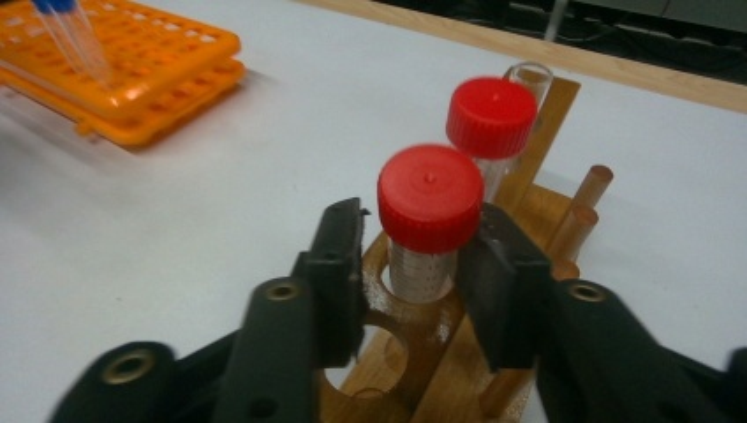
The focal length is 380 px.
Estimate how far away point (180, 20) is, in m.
0.335
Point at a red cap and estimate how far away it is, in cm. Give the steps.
Pixel: (428, 177)
Endpoints: (429, 145), (429, 252)
Span in the image = 252 - 145 = 107 px
True span ~ 1.8 cm
Distance from the camera = focal length * true span / span in the image = 380 * 1.8 / 107 = 6.4 cm
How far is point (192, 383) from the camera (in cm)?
6.2
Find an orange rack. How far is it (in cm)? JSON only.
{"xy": [175, 66], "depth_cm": 28.2}
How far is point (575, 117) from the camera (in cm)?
30.8
